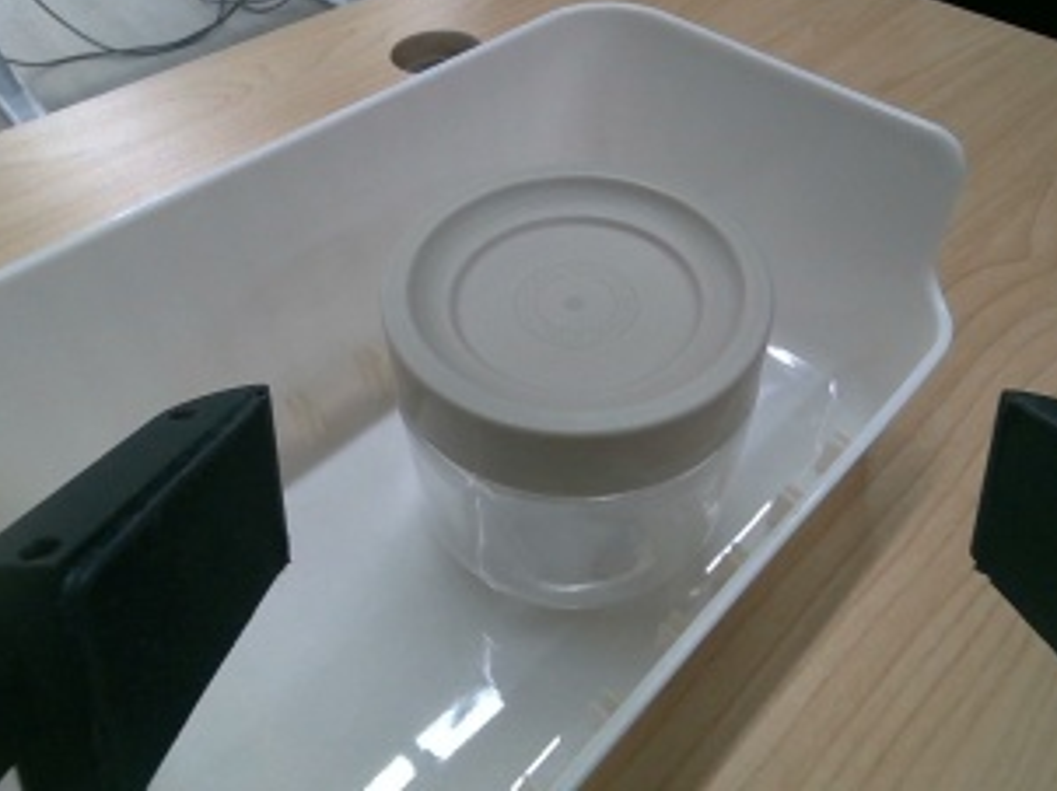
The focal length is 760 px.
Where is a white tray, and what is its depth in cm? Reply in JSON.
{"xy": [400, 680], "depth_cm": 19.2}
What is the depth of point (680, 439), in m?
0.137
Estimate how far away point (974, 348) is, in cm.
26.3
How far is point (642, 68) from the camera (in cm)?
23.9
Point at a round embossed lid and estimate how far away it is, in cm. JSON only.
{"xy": [582, 299], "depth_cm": 15.9}
